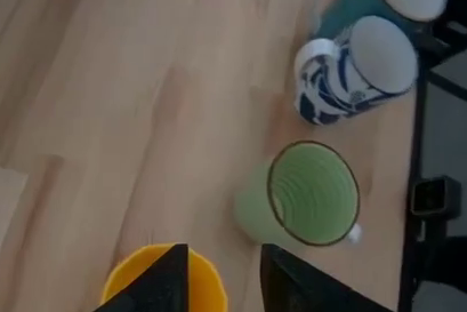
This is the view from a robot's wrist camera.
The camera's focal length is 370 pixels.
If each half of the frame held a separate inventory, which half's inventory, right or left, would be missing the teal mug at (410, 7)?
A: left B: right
A: left

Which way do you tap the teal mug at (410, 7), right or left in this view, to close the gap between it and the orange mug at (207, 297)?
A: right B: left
B: left

